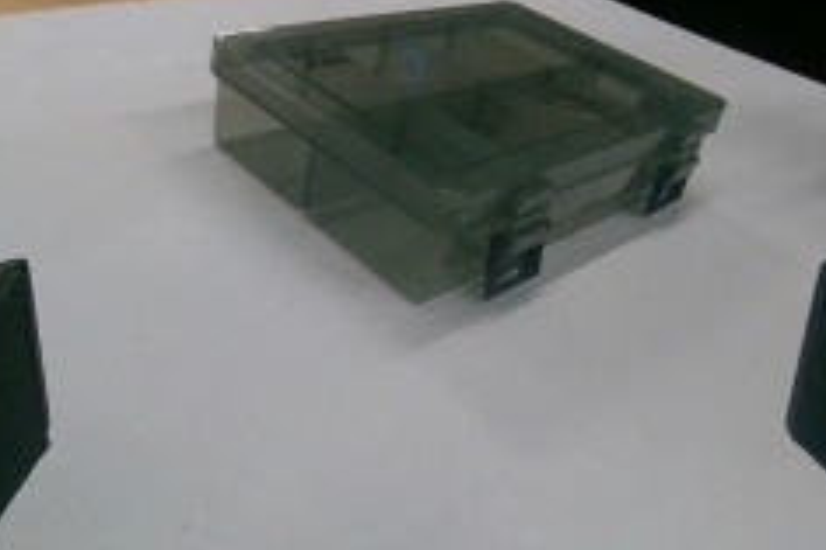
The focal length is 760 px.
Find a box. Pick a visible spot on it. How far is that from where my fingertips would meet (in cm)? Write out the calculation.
Where the fingertips would meet: pixel (405, 316), depth ≈ 11.2 cm
Box: pixel (456, 127), depth ≈ 27.4 cm
Ahead = object depth - fingertip depth = 27.4 - 11.2 = 16.2 cm
Right of the fingertips ≈ 3.4 cm
Down from the fingertips ≈ -5.8 cm
Total distance = √(ahead² + right² + down²) = √(16.2² + 3.4² + (-5.8)²) = 17.5 cm
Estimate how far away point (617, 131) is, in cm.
29.5
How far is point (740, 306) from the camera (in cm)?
29.1
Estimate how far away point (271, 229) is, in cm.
27.9
